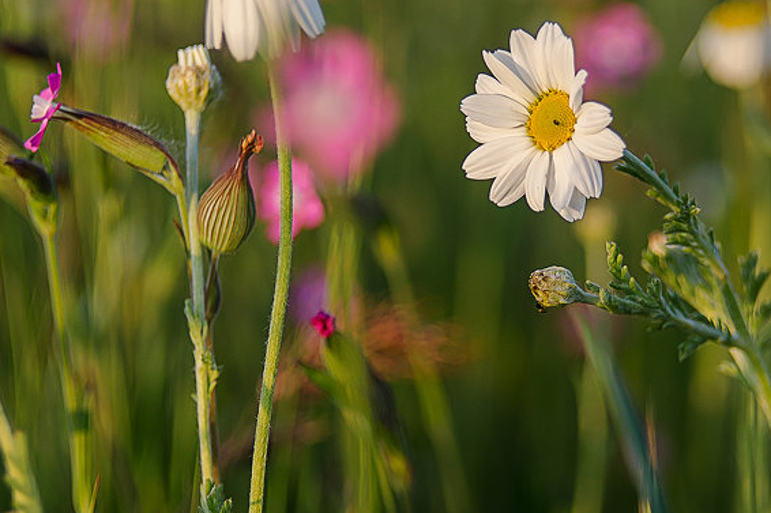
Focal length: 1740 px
The spot at <244, 3> has a depth from the camera of 27.9 centimetres.
From the lens, the white daisy flower located at <538, 127> is about 29.6 centimetres away.
Relative to the camera, the wildflower stalk located at <258, 493> sits at a depth of 28.1 centimetres.
